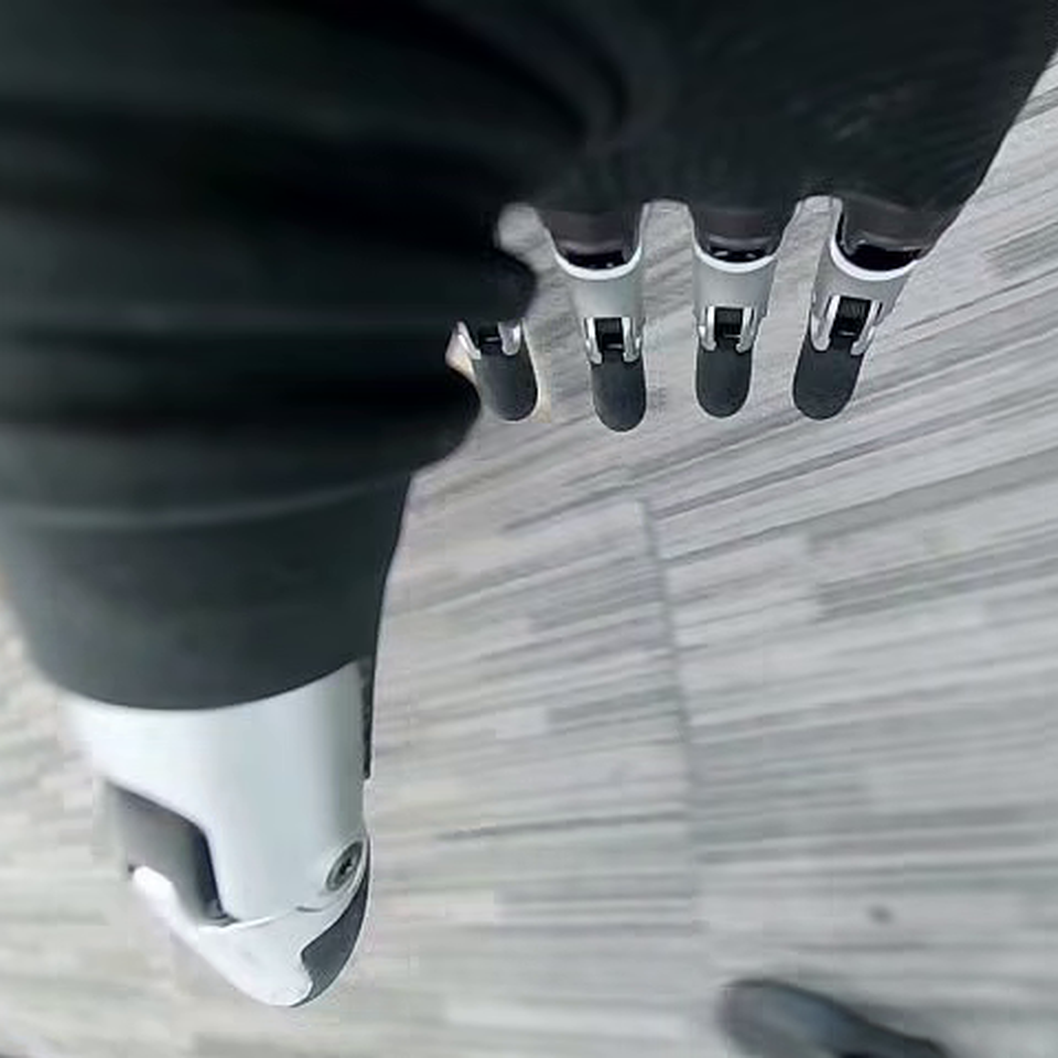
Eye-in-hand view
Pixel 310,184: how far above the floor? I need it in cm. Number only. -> 61.2
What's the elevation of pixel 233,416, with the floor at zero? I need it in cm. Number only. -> 61.1
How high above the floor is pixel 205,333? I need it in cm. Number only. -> 61.4
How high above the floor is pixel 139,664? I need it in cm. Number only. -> 60.6
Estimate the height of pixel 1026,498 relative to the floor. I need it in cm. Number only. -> 0.0
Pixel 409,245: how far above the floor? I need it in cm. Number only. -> 60.4
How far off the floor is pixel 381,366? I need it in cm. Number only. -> 60.2
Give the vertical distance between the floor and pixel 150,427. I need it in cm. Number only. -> 61.5
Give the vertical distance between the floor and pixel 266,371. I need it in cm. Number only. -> 61.0
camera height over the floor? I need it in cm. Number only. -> 64.8
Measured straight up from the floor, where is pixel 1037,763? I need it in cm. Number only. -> 0.0
